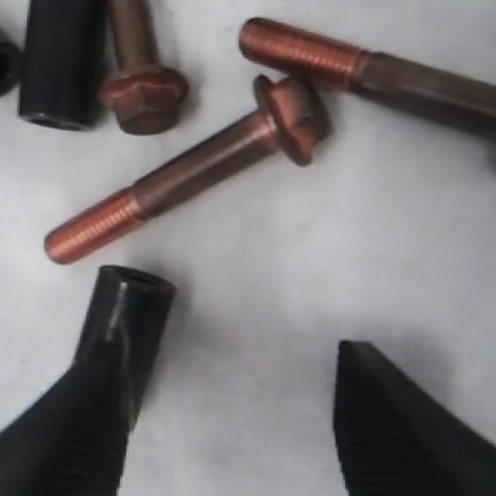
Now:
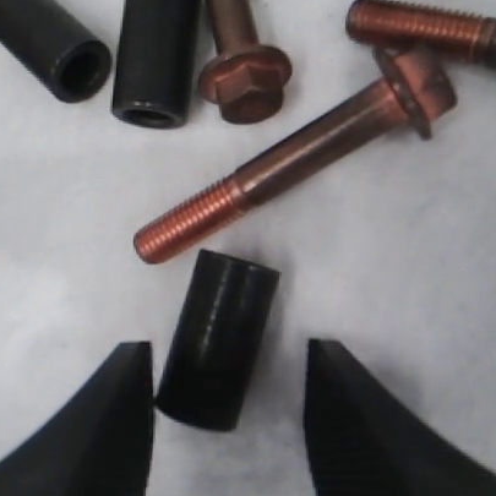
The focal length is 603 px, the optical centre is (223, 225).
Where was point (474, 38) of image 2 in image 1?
[349, 70]
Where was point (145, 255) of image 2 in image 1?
[54, 257]
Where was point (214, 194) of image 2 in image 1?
[115, 204]
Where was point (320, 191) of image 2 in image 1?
[215, 202]
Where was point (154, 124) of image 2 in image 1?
[64, 127]
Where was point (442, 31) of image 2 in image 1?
[322, 60]
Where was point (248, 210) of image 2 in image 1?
[147, 220]
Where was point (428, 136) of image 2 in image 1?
[306, 162]
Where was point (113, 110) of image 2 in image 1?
[21, 116]
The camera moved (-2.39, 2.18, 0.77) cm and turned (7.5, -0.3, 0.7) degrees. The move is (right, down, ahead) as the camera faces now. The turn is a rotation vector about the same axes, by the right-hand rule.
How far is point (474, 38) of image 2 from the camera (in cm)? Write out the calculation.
Same point in image 1: (349, 70)
Lens distortion: small
With the camera's turn undone = (349, 70) rotated by (-7.5, 0.3, -0.7) degrees = (348, 150)
Disparity in x = 348 - 474 = -126 px
Pixels from centre = 348 - 223 = 125 px
Depth = (focal length * move right - pixels from centre * move ahead) / disparity = (603 * (-2.39) - 125 * 0.77) / (-126) = (-1441.17 - 96.25) / (-126) = -1537.42 / (-126) = 12.2 cm
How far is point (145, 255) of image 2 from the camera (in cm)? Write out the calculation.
Same point in image 1: (54, 257)
Lens distortion: small
With the camera's turn undone = (54, 257) rotated by (-7.5, 0.3, -0.7) degrees = (56, 339)
Disparity in x = 56 - 145 = -89 px
Pixels from centre = 56 - 223 = -167 px
Depth = (focal length * move right - pixels from centre * move ahead) / disparity = (603 * (-2.39) - (-167) * 0.77) / (-89) = (-1441.17 - (-128.59)) / (-89) = -1312.58 / (-89) = 14.7 cm
